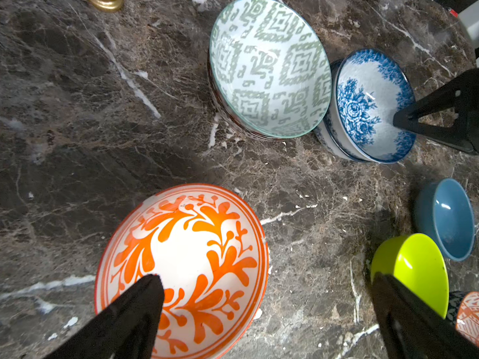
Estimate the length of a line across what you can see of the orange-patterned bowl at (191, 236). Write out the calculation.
Actual span ≈ 11.4 cm
Opposite edges: (125, 218), (249, 325)
Apparent span = √((249 - 125)² + (325 - 218)²) = 164 px
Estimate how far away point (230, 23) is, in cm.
18.5
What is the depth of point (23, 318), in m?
0.152
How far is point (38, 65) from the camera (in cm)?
17.6
